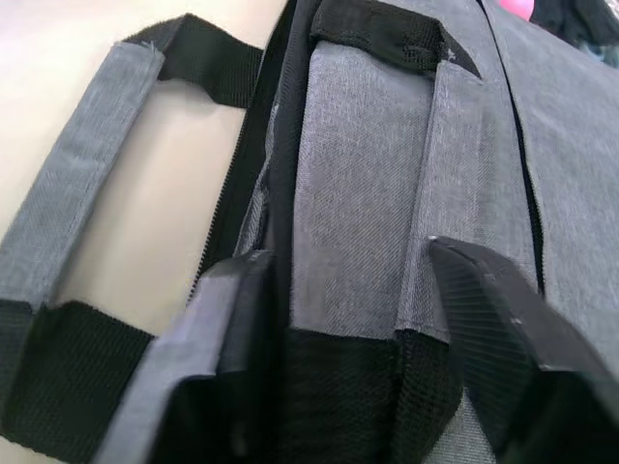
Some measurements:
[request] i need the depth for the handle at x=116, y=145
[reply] Looking through the camera, the handle at x=116, y=145 is about 11.1 cm away.
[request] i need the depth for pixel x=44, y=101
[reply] Looking through the camera, pixel x=44, y=101 is about 11.6 cm away.
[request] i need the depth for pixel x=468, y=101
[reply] Looking through the camera, pixel x=468, y=101 is about 13.1 cm away.
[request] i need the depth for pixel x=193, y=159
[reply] Looking through the camera, pixel x=193, y=159 is about 12.3 cm away.
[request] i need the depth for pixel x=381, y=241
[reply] Looking through the camera, pixel x=381, y=241 is about 10.1 cm away.
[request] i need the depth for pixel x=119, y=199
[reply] Looking through the camera, pixel x=119, y=199 is about 10.6 cm away.
